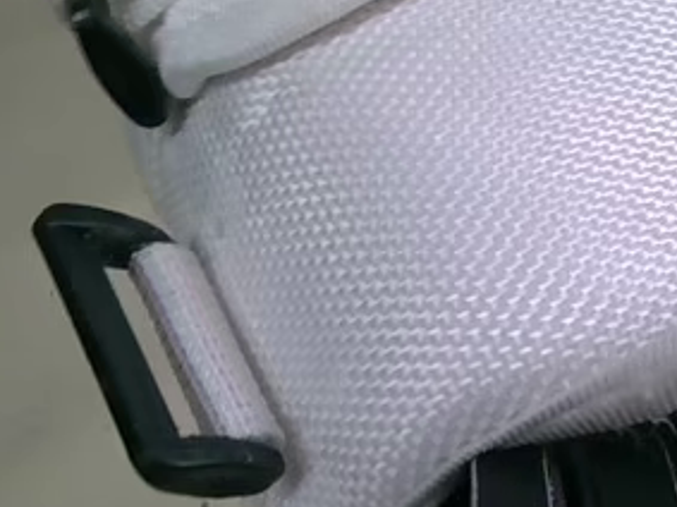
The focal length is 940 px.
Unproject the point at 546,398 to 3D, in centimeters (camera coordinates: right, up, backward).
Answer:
(1.7, -1.2, -7.4)

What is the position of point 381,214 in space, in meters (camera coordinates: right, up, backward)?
(0.004, 0.004, -0.089)

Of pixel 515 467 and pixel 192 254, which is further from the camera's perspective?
pixel 192 254

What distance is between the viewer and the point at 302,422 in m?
0.088

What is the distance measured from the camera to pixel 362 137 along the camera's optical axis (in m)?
0.093

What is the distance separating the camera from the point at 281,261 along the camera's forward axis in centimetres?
9.5

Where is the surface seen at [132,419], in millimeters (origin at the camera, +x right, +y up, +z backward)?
(-18, -14, -83)

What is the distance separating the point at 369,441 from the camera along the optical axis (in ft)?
0.265

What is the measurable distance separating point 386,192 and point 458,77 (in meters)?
0.014

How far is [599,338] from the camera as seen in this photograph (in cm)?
7.5

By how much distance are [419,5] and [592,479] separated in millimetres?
52

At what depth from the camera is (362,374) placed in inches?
3.30

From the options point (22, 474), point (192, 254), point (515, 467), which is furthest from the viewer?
point (22, 474)

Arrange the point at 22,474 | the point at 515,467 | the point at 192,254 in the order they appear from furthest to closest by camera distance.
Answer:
1. the point at 22,474
2. the point at 192,254
3. the point at 515,467

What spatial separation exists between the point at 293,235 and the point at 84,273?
0.065 ft

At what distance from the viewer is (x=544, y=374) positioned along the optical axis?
0.245 ft

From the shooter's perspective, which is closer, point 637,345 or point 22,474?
point 637,345

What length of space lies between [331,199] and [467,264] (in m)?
0.017

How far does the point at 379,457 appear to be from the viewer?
7.9 centimetres

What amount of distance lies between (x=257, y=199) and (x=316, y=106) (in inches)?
0.44

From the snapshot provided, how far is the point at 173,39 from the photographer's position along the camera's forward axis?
102 millimetres

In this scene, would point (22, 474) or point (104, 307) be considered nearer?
point (104, 307)
